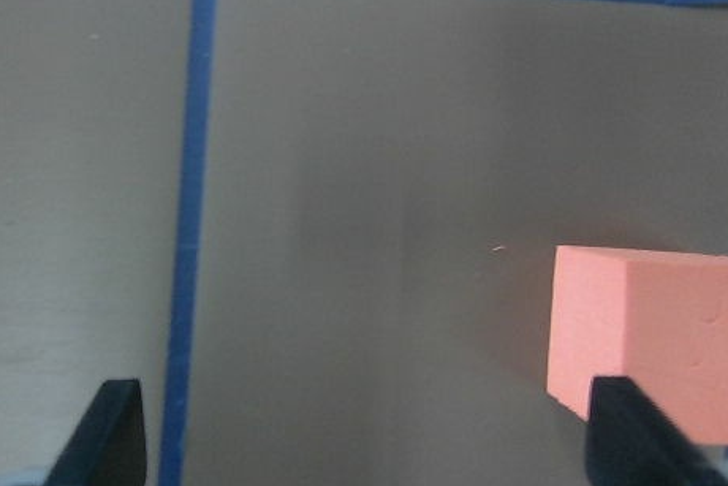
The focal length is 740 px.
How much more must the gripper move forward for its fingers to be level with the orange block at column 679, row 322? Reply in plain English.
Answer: Ignoring sideways offset, the orange block at column 679, row 322 is ahead of the fingertips along the gripper's axis by 9.3 centimeters.
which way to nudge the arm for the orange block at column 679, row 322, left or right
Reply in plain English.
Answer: Compared with the jaws, the orange block at column 679, row 322 is off to the right.
